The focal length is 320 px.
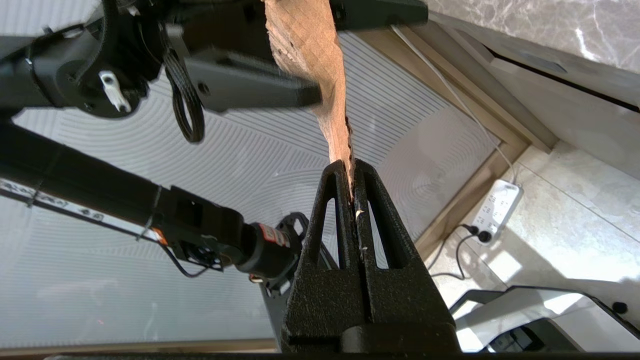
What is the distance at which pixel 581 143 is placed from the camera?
0.872 m

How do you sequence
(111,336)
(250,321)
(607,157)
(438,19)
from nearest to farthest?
(438,19) < (607,157) < (111,336) < (250,321)

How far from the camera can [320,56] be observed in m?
0.133

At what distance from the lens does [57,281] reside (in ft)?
2.612

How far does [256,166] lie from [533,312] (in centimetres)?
75.0

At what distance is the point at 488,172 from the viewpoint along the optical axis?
44.50 inches

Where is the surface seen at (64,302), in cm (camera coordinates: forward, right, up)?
(84.0, -66.6, -32.4)

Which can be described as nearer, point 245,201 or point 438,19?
point 438,19

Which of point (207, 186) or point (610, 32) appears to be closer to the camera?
point (610, 32)

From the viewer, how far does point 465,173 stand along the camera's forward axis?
43.48 inches

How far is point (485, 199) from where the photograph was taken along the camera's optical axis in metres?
1.167

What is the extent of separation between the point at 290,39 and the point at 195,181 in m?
0.690

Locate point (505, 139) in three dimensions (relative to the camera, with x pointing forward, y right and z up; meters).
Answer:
(1.061, 0.605, 0.126)

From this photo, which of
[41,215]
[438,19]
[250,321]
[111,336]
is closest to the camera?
[438,19]

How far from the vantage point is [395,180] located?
99.3cm

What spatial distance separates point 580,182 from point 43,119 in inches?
53.18

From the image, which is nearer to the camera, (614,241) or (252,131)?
(252,131)

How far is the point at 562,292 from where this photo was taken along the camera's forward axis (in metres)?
0.734

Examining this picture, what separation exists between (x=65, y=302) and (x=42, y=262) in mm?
156

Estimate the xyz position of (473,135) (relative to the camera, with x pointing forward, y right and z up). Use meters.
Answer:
(1.007, 0.473, 0.132)

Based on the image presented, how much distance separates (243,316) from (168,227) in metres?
0.860

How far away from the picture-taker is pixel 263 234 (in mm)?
507

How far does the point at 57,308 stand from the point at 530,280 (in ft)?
4.439
